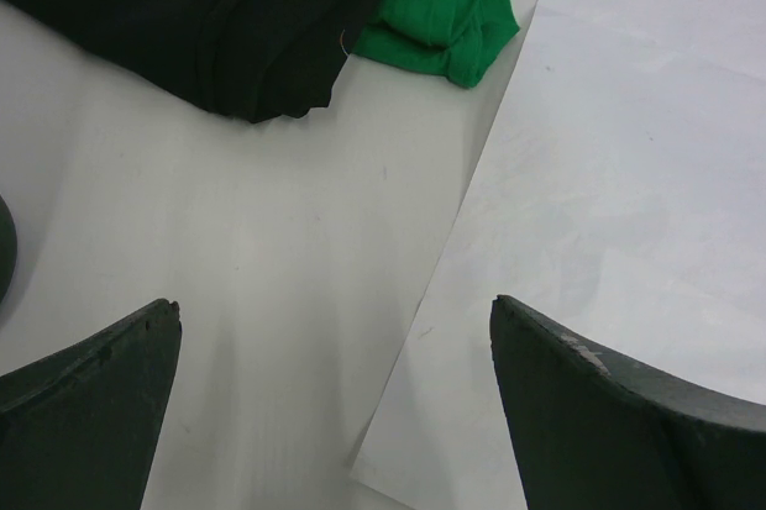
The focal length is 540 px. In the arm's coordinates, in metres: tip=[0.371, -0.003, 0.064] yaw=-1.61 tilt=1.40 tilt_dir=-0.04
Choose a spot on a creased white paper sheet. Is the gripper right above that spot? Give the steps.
Creased white paper sheet: pixel (657, 217)
Going straight down, the gripper lands at: (333, 363)
Error right in the image ≈ 0.139 m
Error up in the image ≈ 0.061 m
Image right, in the arm's axes = (cos(yaw), sin(yaw)) = (cos(-1.61), sin(-1.61)) = (-0.039, -0.999)
Image up, in the arm's axes = (-sin(yaw), cos(yaw)) = (0.999, -0.039)
Move = error right × image right + error up × image up = 0.139 × (-0.039, -0.999) + 0.061 × (0.999, -0.039) = (0.056, -0.141) m
Target = tip + move = (0.371, -0.003) + (0.056, -0.141) = (0.427, -0.144) m
Distance to move = √(0.056² + (-0.141)²) = 0.152 m
Lined up (within 0.02 m)? 0.152 ≥ 0.02, so no
